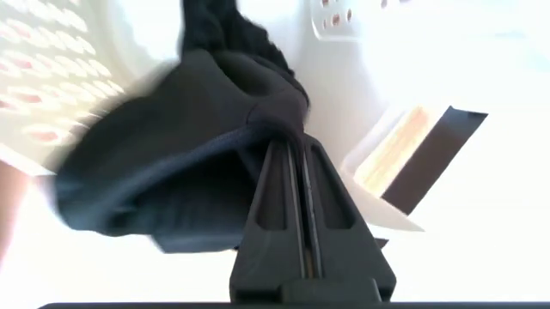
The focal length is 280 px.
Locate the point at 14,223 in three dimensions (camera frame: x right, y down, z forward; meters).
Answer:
(-0.449, 0.119, 0.477)

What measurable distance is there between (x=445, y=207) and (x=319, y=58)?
1.128 feet

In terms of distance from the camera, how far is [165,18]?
1.346 feet

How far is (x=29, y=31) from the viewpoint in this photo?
0.257m

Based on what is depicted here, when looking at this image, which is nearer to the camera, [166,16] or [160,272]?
[166,16]

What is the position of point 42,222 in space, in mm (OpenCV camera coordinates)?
(-405, 119, 483)

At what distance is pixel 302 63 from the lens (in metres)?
0.435

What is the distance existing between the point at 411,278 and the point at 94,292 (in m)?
0.582

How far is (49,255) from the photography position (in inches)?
19.46

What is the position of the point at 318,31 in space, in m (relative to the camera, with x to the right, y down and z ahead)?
(0.065, -0.183, 0.413)

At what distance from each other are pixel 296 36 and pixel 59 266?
57.9cm

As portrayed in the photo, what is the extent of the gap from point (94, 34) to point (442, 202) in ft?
1.962

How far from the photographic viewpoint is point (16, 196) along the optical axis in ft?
1.546

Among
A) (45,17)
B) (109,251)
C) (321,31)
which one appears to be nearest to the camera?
(45,17)

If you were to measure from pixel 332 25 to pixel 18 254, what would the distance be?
0.639m

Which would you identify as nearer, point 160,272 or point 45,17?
point 45,17

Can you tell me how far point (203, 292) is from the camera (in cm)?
56.8

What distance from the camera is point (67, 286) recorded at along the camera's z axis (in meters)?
0.509

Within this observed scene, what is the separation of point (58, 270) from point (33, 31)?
439 mm

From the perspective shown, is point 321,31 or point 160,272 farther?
point 160,272

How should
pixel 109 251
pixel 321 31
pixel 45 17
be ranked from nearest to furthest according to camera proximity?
pixel 45 17
pixel 321 31
pixel 109 251

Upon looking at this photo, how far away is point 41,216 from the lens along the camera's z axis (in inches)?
18.94

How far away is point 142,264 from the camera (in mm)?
542
